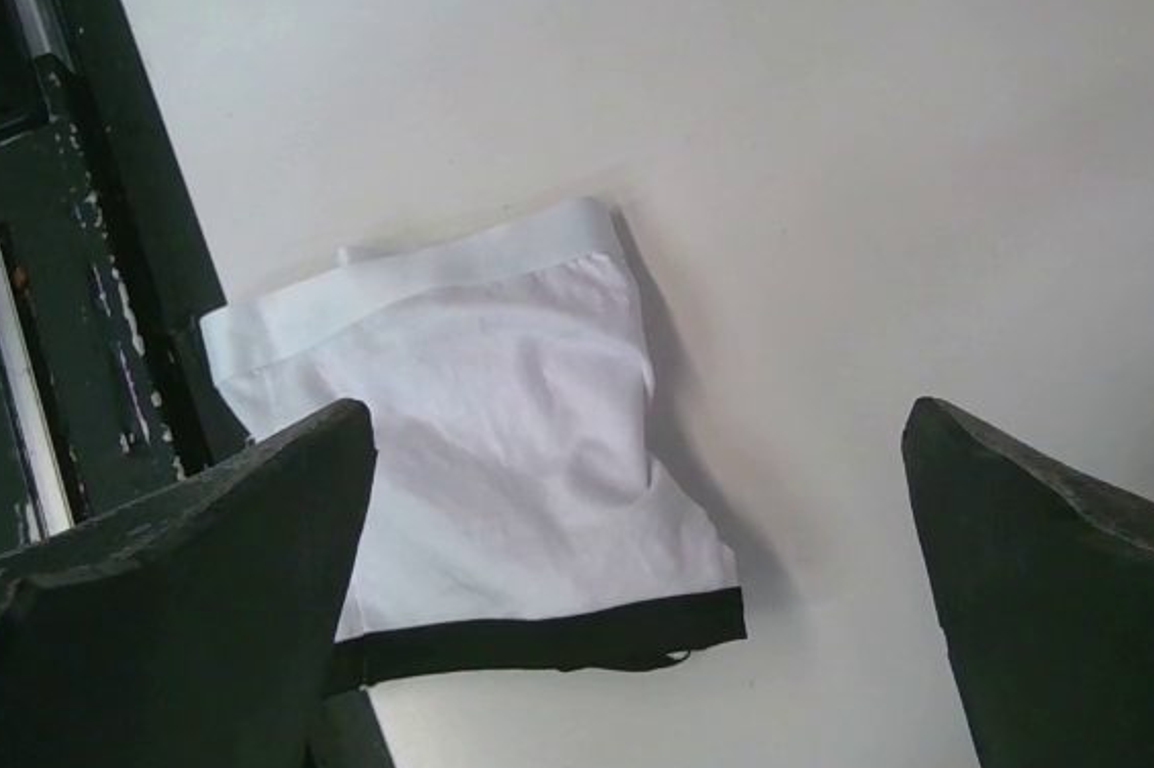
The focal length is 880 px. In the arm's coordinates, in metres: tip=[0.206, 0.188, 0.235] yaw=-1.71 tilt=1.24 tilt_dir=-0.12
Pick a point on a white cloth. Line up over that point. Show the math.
White cloth: pixel (476, 336)
Where the gripper would land: (668, 531)
Gap right in the image ~ -0.077 m
Gap up in the image ~ 0.079 m
Image right, in the arm's axes = (cos(yaw), sin(yaw)) = (cos(-1.71), sin(-1.71)) = (-0.139, -0.990)
Image up, in the arm's axes = (-sin(yaw), cos(yaw)) = (0.990, -0.139)
Move = gap right * image right + gap up * image up = -0.077 * (-0.139, -0.990) + 0.079 * (0.990, -0.139) = (0.089, 0.065) m
New position = tip + move = (0.206, 0.188) + (0.089, 0.065) = (0.295, 0.253) m
Distance to move = sqrt(0.089**2 + 0.065**2) = 0.110 m
Lined up before moving (within 0.02 m)? 0.110 >= 0.02, so no
